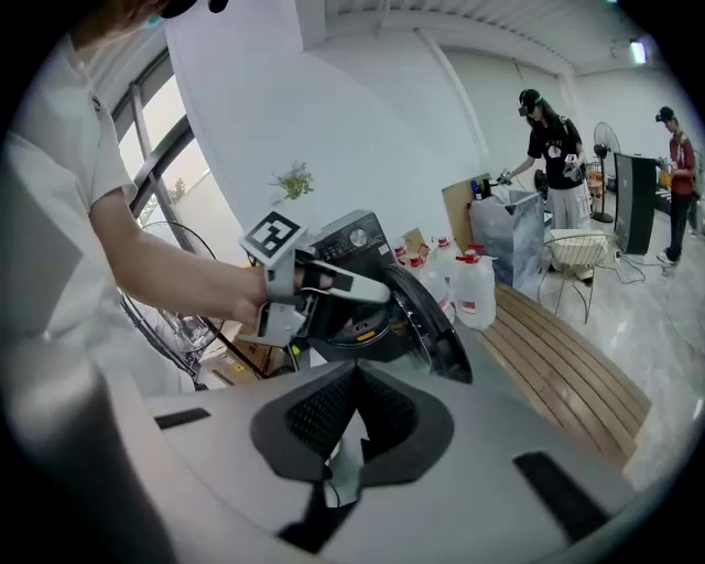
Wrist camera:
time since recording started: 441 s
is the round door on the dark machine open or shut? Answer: The round door is open.
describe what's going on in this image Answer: A person in a white shirt holds a gripper with a square black-and-white marker at a dark front-loading machine with a round door, while two people in dark caps stand at other stations in a white-walled room.
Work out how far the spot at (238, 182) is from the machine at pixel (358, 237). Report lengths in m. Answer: About 1.208 m
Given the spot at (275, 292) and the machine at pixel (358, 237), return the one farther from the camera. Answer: The machine at pixel (358, 237)
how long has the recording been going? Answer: It has been going for 441 s.
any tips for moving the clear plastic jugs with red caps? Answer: Keep upright, grip firmly, lift slowly.
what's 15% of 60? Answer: 9
